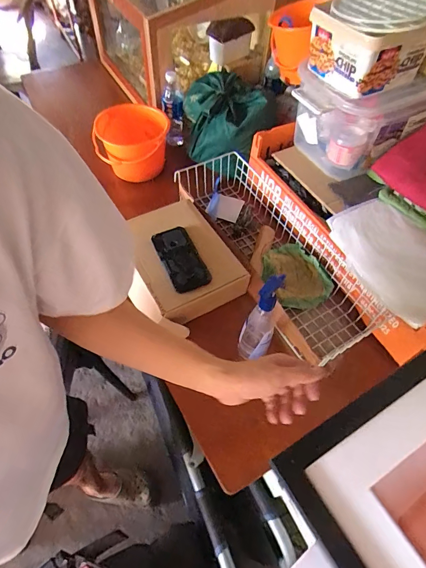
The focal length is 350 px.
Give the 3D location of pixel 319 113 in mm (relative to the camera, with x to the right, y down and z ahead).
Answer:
(220, -351, 718)

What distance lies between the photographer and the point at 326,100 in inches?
27.71

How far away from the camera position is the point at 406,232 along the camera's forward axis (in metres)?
0.731

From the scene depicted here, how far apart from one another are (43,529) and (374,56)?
1553 millimetres

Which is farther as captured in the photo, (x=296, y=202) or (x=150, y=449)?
(x=150, y=449)

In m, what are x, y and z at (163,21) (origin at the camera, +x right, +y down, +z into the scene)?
(-0.116, -0.614, 0.817)

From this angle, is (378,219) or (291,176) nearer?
(378,219)

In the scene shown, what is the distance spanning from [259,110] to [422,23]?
0.364 metres

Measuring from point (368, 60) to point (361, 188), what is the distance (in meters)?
0.260

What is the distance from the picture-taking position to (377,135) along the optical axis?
2.513ft

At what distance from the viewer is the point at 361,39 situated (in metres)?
0.630

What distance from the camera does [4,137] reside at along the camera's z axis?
0.726ft

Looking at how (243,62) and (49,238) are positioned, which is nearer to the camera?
(49,238)

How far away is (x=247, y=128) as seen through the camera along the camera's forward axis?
0.862 metres

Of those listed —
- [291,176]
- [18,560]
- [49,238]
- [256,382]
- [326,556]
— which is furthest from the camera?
[18,560]

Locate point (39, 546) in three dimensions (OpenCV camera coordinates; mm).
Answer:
(-543, 822, 1095)

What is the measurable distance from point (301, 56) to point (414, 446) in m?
0.798

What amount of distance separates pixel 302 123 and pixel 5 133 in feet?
2.565

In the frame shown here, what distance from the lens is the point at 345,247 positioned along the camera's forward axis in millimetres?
740

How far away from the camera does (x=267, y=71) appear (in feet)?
3.686

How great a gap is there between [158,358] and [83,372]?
1.088m

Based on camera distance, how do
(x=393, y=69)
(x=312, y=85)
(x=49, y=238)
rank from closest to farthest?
(x=49, y=238) → (x=393, y=69) → (x=312, y=85)

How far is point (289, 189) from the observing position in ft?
2.767
